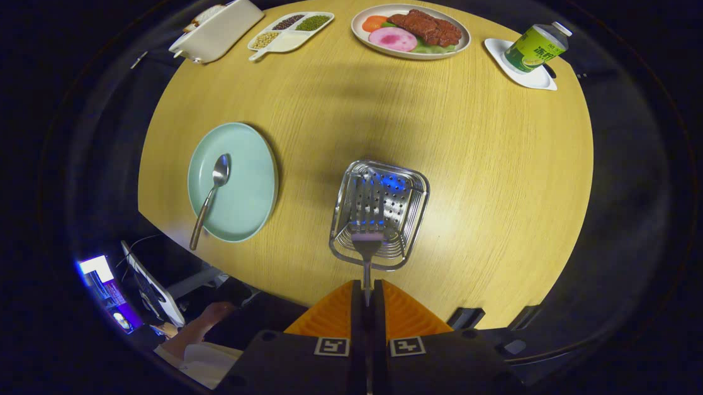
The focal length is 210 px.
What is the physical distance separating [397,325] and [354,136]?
0.252 m

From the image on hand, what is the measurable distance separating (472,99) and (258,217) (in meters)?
0.384

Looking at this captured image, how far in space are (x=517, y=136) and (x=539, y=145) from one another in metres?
0.051

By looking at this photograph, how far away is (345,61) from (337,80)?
47 mm

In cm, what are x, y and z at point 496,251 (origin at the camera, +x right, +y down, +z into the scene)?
(21.3, 9.1, 24.1)

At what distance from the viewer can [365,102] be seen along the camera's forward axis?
262 millimetres

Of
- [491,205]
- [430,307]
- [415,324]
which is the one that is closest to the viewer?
[415,324]

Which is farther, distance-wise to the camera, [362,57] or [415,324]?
[362,57]

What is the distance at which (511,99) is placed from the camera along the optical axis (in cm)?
21.8

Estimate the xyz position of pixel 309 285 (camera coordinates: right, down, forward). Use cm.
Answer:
(-7.1, 16.5, 30.7)

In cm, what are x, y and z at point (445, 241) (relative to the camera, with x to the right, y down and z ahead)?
(12.8, 6.8, 25.4)

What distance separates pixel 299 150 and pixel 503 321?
0.511m

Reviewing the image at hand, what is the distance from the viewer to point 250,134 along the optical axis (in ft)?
0.928

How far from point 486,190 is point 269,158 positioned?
31.3 cm

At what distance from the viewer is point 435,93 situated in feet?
0.793

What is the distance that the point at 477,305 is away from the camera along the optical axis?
253 millimetres

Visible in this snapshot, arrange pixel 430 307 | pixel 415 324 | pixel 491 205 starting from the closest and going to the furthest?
1. pixel 415 324
2. pixel 491 205
3. pixel 430 307

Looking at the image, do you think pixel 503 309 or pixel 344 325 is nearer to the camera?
pixel 344 325

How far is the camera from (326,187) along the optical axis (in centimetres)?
28.2

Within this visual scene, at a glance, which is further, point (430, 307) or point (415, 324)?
point (430, 307)

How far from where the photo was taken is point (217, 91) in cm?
30.4

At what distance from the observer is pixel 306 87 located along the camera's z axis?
0.274 metres

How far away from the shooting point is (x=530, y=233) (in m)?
0.227
